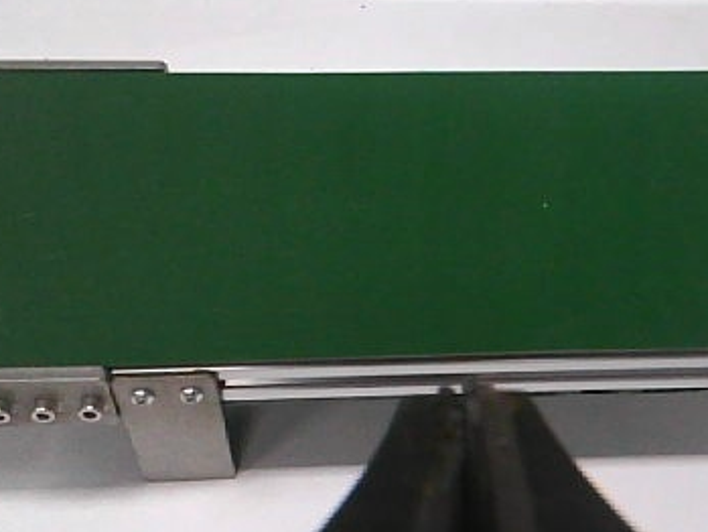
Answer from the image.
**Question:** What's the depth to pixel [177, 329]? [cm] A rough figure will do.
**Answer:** 34

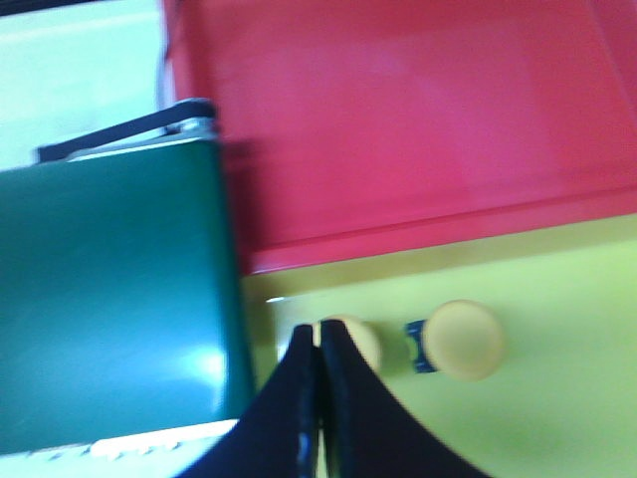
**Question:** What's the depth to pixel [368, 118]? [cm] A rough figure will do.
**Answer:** 35

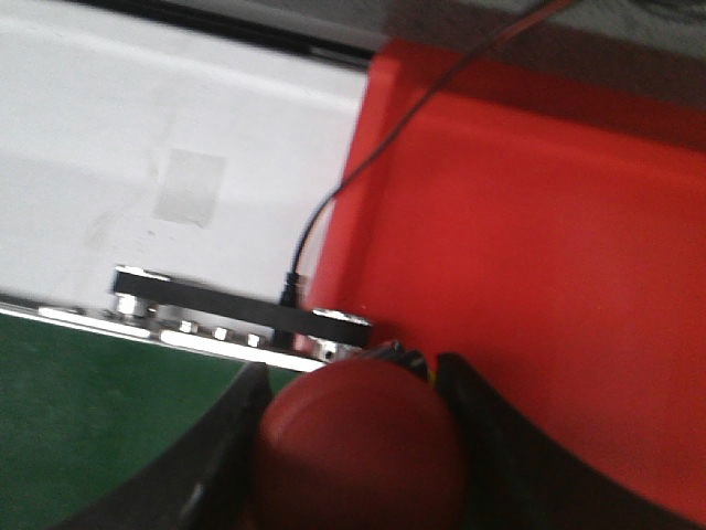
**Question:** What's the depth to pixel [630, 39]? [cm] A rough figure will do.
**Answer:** 22

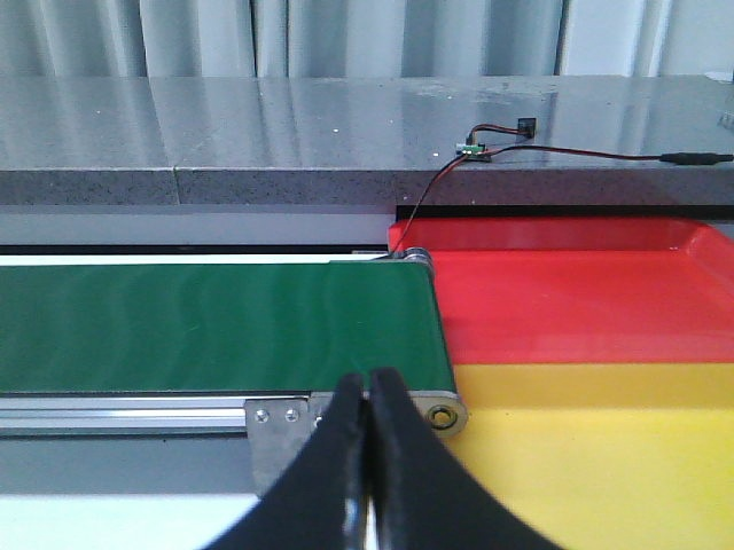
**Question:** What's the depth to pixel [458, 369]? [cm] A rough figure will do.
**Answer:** 38

